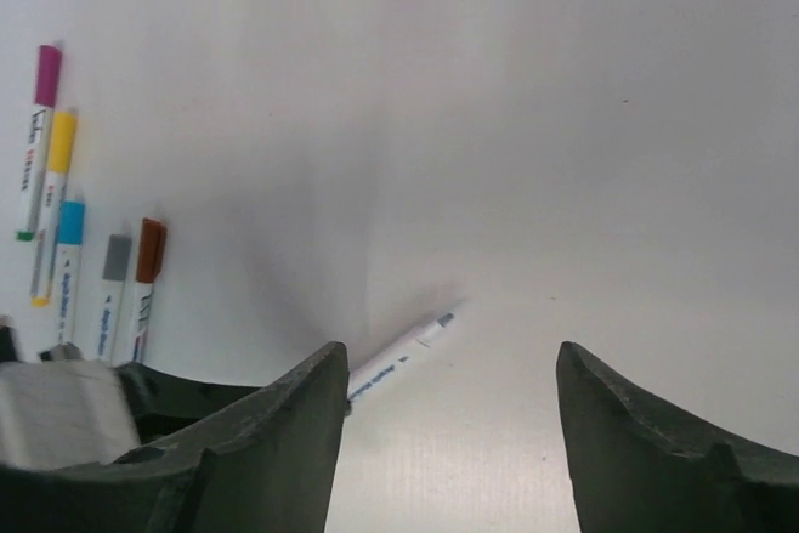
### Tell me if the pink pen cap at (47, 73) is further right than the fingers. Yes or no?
no

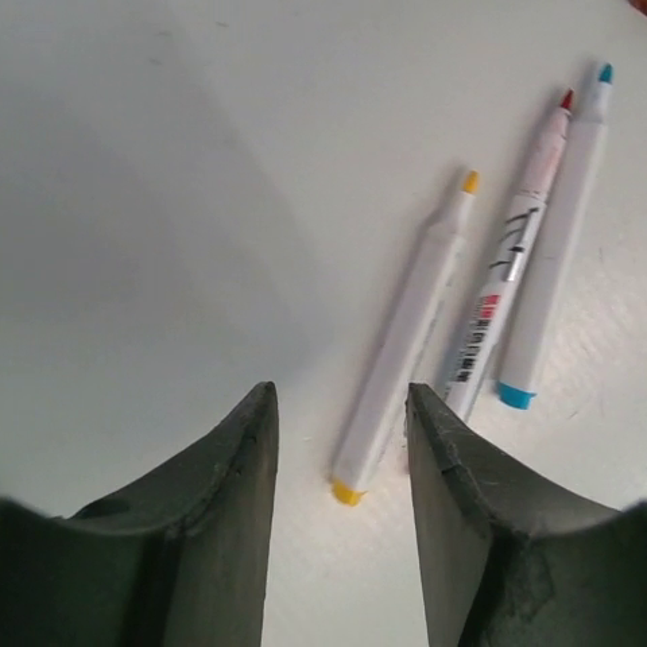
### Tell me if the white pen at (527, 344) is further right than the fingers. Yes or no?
yes

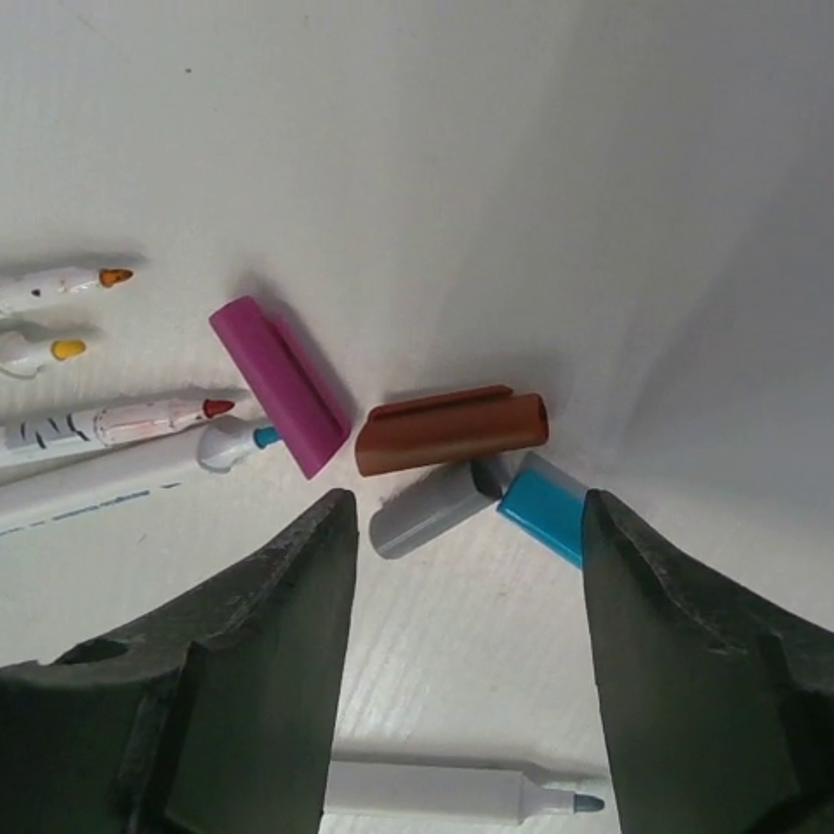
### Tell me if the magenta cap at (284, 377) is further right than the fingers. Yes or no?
no

